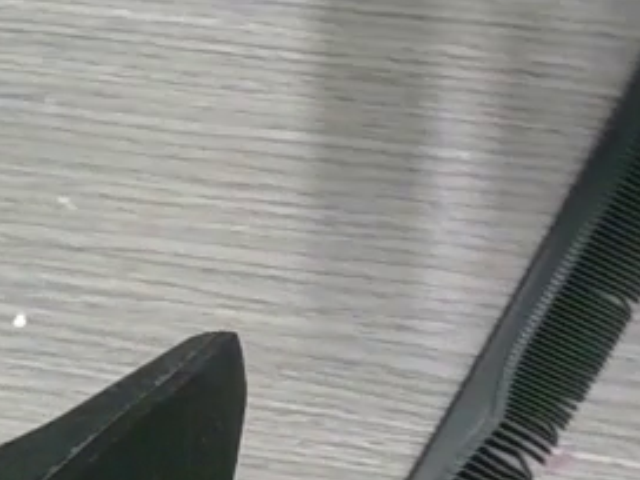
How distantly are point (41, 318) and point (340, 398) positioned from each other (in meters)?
0.070

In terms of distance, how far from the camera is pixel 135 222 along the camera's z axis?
0.227 meters

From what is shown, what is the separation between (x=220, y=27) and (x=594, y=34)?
0.072 m

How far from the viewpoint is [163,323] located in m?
0.234

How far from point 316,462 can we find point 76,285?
0.066 metres

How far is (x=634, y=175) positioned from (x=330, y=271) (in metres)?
0.066

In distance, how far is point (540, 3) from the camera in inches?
7.32

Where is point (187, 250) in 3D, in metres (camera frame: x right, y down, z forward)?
(-0.027, 0.003, 0.225)

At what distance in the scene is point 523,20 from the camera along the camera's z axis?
7.39 inches

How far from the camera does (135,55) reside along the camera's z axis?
21.3 centimetres

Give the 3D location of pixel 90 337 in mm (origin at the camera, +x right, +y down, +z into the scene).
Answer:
(-50, 23, 241)

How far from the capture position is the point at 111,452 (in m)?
0.116

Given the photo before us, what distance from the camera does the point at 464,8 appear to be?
19.0 centimetres

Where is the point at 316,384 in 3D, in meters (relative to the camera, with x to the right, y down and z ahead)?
(0.000, 0.032, 0.228)

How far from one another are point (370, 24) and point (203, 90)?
3.7 centimetres

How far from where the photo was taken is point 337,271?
217 millimetres

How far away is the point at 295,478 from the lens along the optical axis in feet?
0.784

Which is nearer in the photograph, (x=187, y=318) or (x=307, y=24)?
(x=307, y=24)

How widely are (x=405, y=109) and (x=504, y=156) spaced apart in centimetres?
2.1
